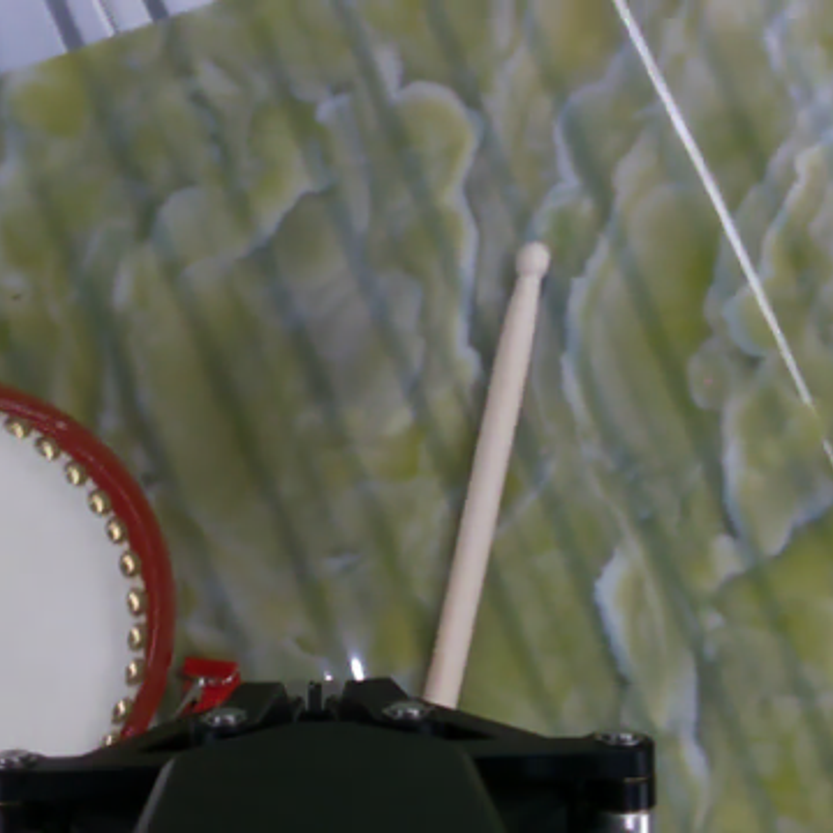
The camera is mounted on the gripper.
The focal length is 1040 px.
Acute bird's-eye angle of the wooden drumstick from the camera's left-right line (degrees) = 78
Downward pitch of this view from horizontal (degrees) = 77
